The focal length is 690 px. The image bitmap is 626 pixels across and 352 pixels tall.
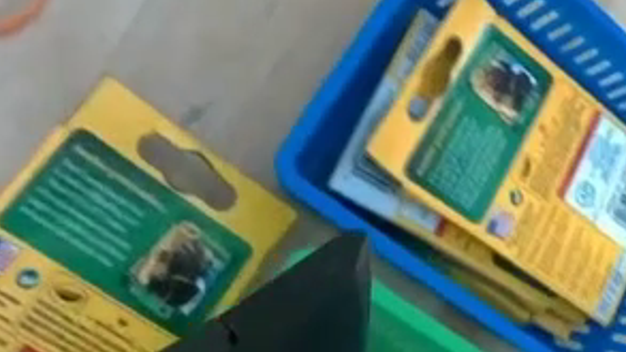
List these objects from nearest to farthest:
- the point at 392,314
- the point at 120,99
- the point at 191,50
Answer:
1. the point at 392,314
2. the point at 120,99
3. the point at 191,50

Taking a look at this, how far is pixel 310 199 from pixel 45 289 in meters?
0.077

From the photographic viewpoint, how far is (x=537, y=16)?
234 mm

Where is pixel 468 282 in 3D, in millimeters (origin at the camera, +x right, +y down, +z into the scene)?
(56, 38, 244)

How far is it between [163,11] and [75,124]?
0.049m

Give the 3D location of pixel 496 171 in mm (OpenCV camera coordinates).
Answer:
(62, -1, 226)

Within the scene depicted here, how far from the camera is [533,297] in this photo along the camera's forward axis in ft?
0.793

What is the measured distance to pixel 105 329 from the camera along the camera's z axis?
0.208 m

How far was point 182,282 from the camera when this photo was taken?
0.705 feet

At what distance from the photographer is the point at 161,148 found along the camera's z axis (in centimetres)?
21.3

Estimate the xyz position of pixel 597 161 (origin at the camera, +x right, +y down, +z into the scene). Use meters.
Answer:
(0.104, -0.005, 0.240)

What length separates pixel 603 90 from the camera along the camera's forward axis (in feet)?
0.806

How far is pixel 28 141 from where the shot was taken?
21.7cm

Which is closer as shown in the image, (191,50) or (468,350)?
(468,350)

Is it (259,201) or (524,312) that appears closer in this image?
(259,201)

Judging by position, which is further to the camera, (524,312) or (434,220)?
(524,312)

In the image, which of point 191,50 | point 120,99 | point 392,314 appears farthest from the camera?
point 191,50

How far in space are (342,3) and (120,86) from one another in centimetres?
8.7

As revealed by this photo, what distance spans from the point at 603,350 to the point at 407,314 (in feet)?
0.321

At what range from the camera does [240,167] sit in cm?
23.6

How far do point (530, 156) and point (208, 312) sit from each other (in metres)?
0.115

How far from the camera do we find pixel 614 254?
9.41 inches

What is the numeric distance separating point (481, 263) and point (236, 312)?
6.65 inches
